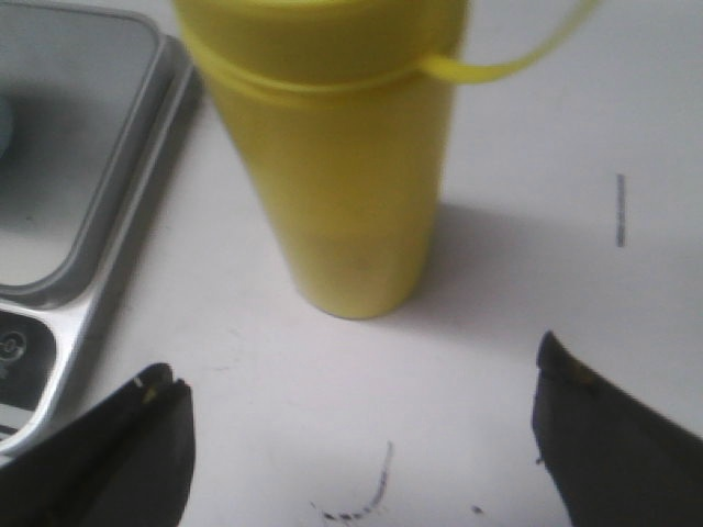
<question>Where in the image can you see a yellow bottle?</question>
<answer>(341,164)</answer>
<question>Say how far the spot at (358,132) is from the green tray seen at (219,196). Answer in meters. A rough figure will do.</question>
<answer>I don't see any green tray in this image.</answer>
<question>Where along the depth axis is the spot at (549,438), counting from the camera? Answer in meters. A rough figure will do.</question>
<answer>0.11 meters</answer>
